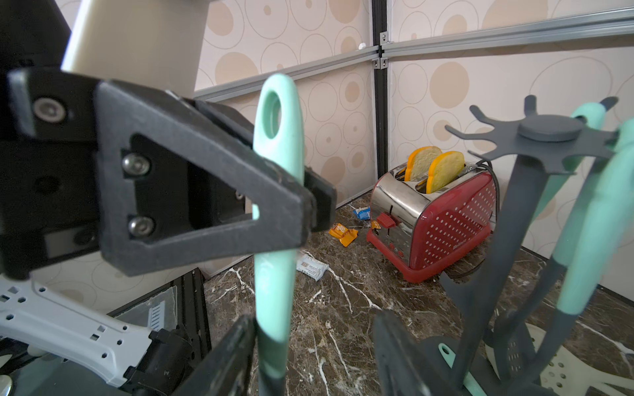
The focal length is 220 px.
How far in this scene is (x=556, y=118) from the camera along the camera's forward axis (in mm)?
131

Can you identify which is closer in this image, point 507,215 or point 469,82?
point 507,215

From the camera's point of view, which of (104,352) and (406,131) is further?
(406,131)

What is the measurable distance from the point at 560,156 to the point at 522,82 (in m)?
0.480

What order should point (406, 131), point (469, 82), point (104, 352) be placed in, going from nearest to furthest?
point (104, 352) < point (469, 82) < point (406, 131)

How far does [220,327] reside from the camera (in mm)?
508

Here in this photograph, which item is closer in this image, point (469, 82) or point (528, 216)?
point (528, 216)

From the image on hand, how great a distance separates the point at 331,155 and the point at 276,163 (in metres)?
0.706

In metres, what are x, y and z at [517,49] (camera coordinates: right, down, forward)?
(0.395, -0.269, 0.434)

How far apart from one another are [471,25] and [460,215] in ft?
1.264

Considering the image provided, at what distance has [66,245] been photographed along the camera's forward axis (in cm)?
8.1

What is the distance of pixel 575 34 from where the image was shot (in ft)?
1.121

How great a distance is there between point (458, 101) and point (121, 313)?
102.4cm

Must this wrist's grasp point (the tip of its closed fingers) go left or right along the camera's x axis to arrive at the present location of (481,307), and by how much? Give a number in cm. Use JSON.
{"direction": "right", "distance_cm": 16.8}

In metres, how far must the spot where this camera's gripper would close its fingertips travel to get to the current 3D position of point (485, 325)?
0.247

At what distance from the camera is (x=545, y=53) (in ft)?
1.329

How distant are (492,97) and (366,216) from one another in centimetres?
40.8

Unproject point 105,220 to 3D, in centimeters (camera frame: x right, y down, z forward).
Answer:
(-7.7, 0.8, 8.1)

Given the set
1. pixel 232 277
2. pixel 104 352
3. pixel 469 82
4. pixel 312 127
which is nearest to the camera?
pixel 104 352

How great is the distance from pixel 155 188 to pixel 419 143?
2.507 ft

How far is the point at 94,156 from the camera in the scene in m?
0.077

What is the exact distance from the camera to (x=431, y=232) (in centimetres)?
43.6

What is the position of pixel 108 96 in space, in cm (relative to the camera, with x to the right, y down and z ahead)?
(-6.4, -2.9, 6.8)

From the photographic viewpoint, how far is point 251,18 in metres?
0.505

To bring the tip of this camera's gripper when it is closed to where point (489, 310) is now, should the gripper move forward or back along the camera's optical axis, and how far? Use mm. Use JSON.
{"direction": "forward", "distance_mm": 128}

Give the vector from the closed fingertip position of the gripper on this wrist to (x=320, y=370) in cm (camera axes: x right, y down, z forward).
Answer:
(0.8, 24.6, 30.9)

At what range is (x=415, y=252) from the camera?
1.509 ft
